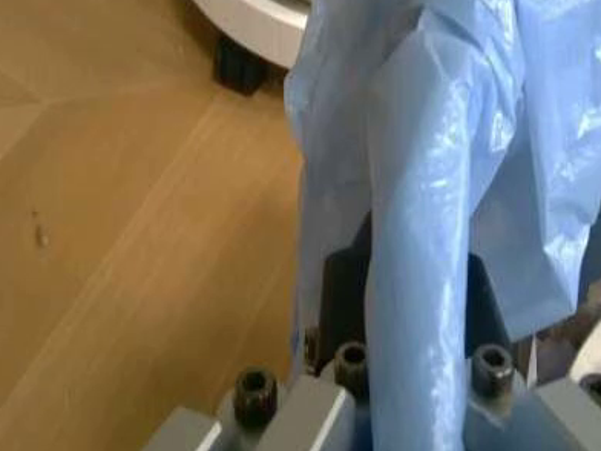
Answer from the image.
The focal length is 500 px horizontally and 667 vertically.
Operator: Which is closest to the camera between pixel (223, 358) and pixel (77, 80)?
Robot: It looks like pixel (223, 358) is nearer.
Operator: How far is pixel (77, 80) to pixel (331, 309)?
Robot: Approximately 53.8 centimetres.
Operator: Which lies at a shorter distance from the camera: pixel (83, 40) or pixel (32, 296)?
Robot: Pixel (32, 296), it seems.
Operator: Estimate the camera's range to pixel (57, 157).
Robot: Approximately 53.1 centimetres.
